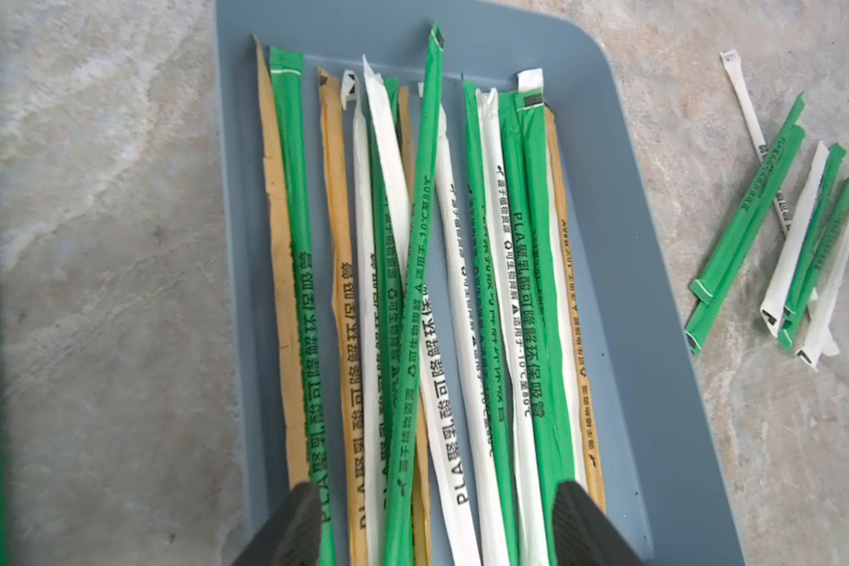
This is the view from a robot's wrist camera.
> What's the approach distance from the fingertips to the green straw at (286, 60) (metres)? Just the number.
0.138
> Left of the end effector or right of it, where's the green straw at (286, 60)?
left
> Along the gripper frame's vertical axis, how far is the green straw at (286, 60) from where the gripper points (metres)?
up 0.071
